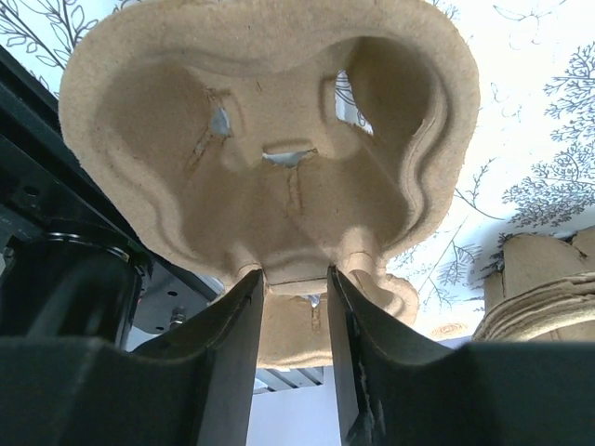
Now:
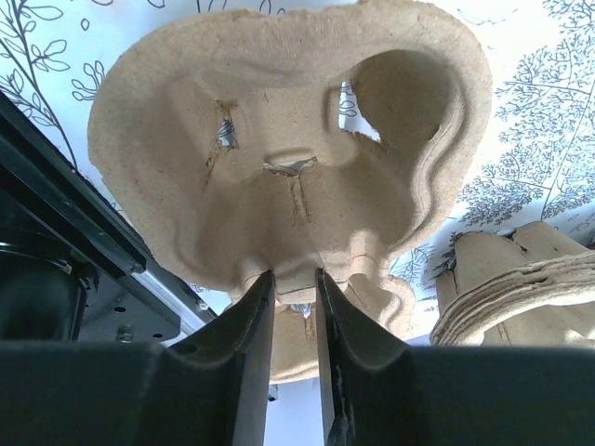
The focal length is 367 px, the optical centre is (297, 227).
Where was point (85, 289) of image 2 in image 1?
[140, 275]
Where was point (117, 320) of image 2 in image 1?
[171, 302]
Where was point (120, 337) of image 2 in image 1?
[174, 317]
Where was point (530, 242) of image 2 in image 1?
[591, 247]
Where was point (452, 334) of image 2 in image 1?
[492, 340]
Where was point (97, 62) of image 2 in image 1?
hidden
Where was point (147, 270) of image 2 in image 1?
hidden
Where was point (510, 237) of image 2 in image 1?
[569, 240]
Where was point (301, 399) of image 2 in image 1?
hidden
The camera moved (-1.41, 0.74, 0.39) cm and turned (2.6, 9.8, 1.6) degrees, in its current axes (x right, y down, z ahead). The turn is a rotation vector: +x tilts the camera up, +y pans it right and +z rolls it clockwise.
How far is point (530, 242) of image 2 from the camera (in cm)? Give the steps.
In image 1: (591, 247)
Lens distortion: small
Without the rotation = (591, 247) rotated by (-2.6, -9.8, -1.6) degrees = (501, 254)
Disparity in x = 501 − 530 = -29 px
Pixels from centre = 501 − 297 = 204 px
Depth = (focal length × move right − pixels from centre × move ahead) / disparity = (367 × (-1.41) − 204 × 0.39) / (-29) = (-517.47 − 79.56) / (-29) = -597.03 / (-29) = 20.6 cm
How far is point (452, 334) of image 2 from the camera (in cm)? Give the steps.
In image 1: (492, 340)
Lens distortion: small
Without the rotation = (492, 340) rotated by (-2.6, -9.8, -1.6) degrees = (423, 345)
Disparity in x = 423 − 452 = -29 px
Pixels from centre = 423 − 297 = 126 px
Depth = (focal length × move right − pixels from centre × move ahead) / disparity = (367 × (-1.41) − 126 × 0.39) / (-29) = (-517.47 − 49.14) / (-29) = -566.61 / (-29) = 19.5 cm
